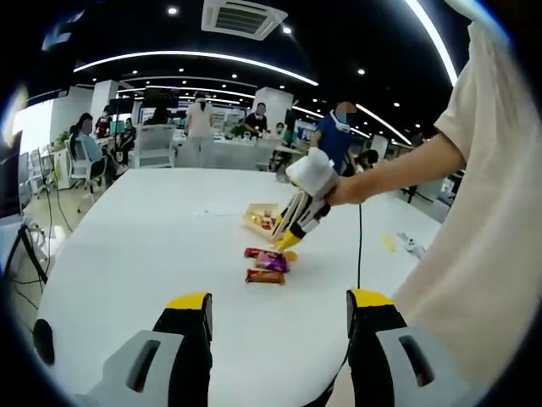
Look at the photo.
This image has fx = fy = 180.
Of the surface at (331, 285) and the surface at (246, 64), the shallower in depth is the surface at (331, 285).
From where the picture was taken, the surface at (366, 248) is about 572 millimeters away.
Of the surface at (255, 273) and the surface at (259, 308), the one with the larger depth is the surface at (255, 273).
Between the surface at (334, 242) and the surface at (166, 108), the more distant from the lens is the surface at (166, 108).
